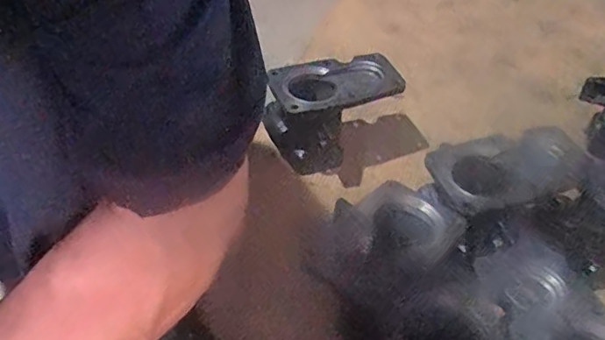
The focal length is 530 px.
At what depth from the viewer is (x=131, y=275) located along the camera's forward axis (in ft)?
0.85

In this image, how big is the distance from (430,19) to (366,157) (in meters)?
0.46

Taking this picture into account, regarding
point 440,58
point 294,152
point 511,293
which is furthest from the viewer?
point 440,58

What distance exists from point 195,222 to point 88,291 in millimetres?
60

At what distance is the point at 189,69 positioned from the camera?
0.809ft

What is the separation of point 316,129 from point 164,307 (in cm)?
52.2

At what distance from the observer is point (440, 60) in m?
1.06

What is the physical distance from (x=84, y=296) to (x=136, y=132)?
0.265ft

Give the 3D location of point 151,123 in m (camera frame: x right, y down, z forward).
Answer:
(-0.073, -0.022, 0.255)

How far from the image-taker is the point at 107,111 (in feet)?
0.84

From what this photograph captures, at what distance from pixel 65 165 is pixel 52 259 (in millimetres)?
46

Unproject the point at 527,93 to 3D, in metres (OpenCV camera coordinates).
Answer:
(0.434, -0.148, 1.025)

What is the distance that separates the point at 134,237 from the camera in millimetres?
263

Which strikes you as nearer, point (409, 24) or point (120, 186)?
point (120, 186)

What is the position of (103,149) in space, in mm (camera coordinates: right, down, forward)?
(-97, -10, 259)

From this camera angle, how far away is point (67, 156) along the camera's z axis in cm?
25.9

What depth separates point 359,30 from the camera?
1313mm

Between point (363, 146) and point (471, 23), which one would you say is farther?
point (471, 23)

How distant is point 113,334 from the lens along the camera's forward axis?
0.25 meters

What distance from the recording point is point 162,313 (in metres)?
0.27

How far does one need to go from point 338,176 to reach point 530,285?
0.34 m

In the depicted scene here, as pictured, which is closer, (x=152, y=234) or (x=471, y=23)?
(x=152, y=234)

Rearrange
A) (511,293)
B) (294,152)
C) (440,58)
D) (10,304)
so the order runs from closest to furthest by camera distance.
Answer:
(10,304) → (511,293) → (294,152) → (440,58)
